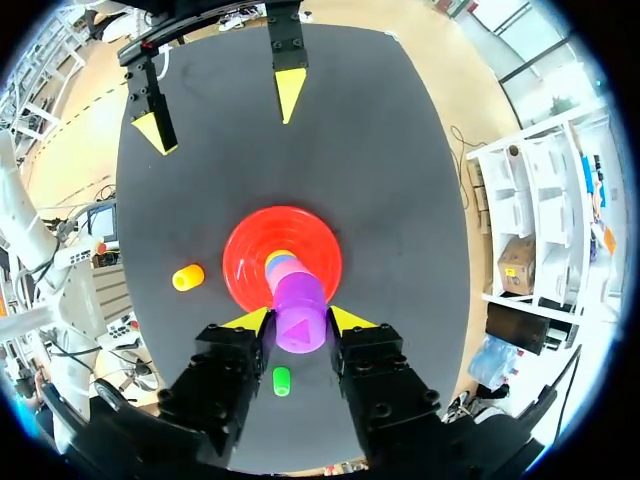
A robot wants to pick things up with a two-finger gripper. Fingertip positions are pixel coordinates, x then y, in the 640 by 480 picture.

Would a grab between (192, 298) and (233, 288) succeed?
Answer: No

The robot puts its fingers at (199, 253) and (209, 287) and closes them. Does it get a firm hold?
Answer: No

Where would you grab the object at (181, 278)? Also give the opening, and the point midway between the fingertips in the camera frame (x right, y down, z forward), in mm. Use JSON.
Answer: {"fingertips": [[183, 260], [197, 292]], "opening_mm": 50, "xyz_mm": [-169, 62, 268]}

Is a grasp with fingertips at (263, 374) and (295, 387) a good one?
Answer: Yes

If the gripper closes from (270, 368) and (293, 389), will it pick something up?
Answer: Yes

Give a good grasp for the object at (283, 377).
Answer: [[267, 379], [296, 379]]

